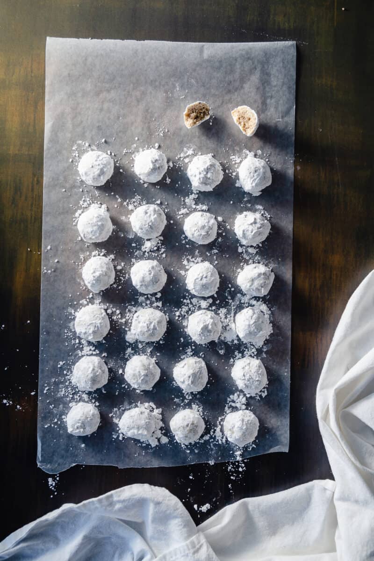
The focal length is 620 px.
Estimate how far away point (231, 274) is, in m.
0.617
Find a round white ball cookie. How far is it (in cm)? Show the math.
Location: (254, 175)
Edges: (250, 156), (258, 194)
Span in pixels = √((258 - 250)² + (194 - 156)²) = 39 px
True span ≈ 3.8 cm
Depth = focal length · true span / span in pixels = 620 · 3.8 / 39 = 60.4 cm
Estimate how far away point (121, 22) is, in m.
0.609
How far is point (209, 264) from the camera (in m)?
0.609
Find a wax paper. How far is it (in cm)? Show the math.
Location: (125, 125)
Edges: (148, 465), (172, 45)
Span in pixels = √((172 - 148)² + (465 - 45)²) = 421 px
True span ≈ 41.9 cm
Depth = focal length · true span / span in pixels = 620 · 41.9 / 421 = 61.7 cm
